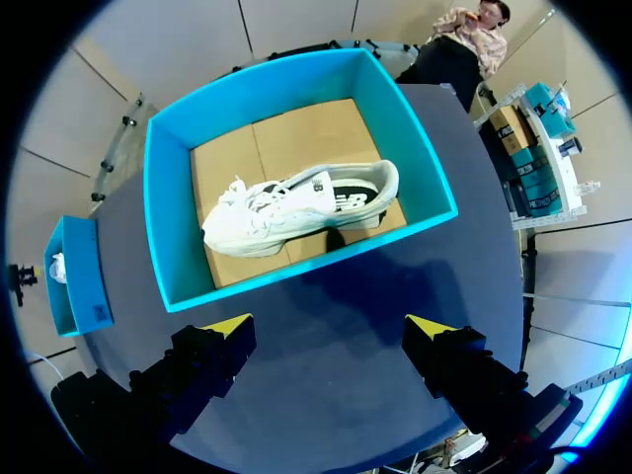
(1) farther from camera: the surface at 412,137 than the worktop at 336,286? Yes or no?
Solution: no
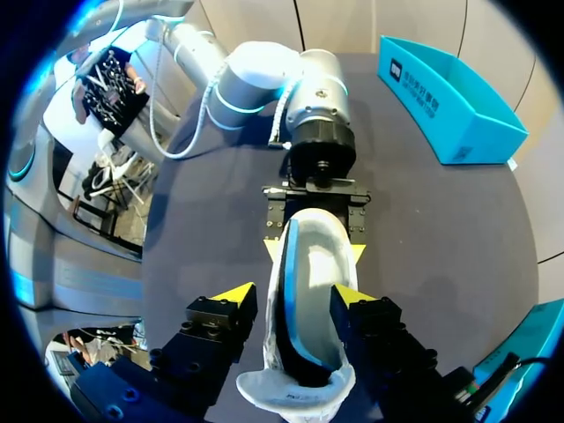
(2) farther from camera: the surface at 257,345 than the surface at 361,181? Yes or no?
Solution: no
